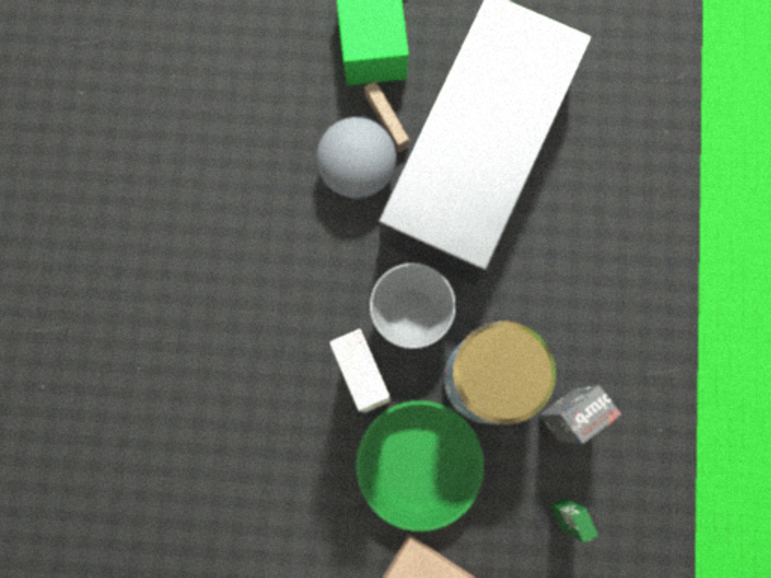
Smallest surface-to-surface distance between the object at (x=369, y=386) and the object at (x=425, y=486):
0.6cm
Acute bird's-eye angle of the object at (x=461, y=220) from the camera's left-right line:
65°
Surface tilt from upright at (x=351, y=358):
90°
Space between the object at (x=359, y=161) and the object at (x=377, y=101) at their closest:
0.7cm
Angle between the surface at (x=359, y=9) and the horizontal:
0°
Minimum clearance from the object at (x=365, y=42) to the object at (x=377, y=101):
0.7cm
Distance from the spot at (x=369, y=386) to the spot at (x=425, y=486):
17.6cm
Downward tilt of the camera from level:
81°
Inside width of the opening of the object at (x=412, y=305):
6.5cm
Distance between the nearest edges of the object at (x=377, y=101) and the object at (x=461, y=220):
1.3cm
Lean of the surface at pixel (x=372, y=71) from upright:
0°
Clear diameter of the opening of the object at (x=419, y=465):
9.6cm
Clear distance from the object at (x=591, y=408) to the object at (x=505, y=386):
1.5cm
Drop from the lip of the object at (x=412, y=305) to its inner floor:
5.4cm
